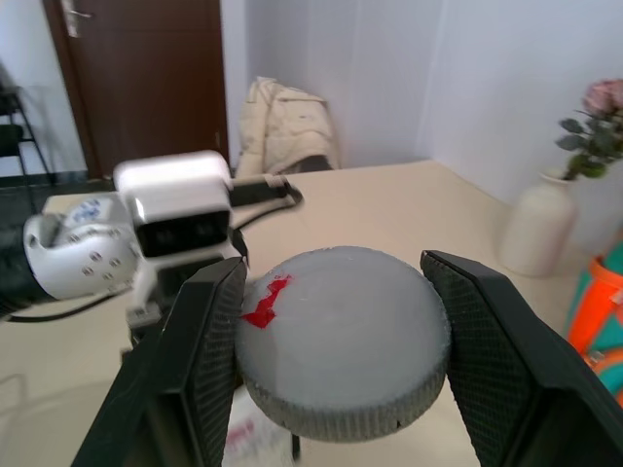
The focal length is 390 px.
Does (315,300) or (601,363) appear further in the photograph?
(601,363)

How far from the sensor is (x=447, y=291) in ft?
0.303

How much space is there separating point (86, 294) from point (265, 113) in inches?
42.96

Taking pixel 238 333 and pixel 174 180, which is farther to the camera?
pixel 174 180

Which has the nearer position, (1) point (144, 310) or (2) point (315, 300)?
(2) point (315, 300)

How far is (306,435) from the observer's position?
75 millimetres

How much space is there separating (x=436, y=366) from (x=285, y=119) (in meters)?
1.248

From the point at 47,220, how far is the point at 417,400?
260 millimetres

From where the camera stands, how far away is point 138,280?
0.207 metres

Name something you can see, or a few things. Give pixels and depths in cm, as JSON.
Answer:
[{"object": "lid", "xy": [342, 336], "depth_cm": 8.4}]

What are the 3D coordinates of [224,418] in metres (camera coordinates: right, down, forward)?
(-0.016, 0.038, 0.078)

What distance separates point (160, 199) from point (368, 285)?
0.354ft

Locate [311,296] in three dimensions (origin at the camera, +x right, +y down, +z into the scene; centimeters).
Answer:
(0.1, 1.6, 9.4)

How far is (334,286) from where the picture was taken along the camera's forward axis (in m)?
0.095

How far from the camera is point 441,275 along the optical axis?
9.6 cm

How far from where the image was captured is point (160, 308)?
7.63 inches

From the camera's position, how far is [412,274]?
0.097 meters

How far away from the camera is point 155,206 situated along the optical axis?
0.163 m
